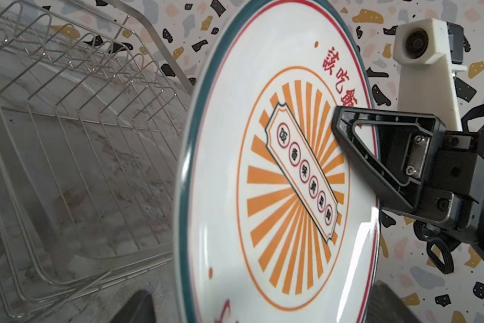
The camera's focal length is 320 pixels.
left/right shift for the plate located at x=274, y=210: 0.6 centimetres right
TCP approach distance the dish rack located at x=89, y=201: 21.6 centimetres
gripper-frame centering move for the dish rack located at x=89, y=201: 18.9 centimetres left, 14.6 centimetres down
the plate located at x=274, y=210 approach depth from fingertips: 4.5 centimetres
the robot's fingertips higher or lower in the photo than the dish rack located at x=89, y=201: lower
